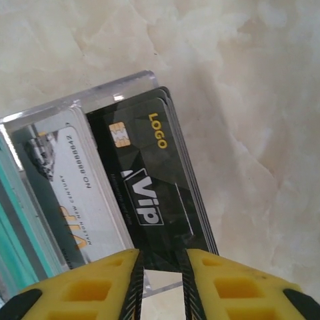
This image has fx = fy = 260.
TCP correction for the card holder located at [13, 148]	66mm to the left, 28mm up
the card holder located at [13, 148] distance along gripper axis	38mm
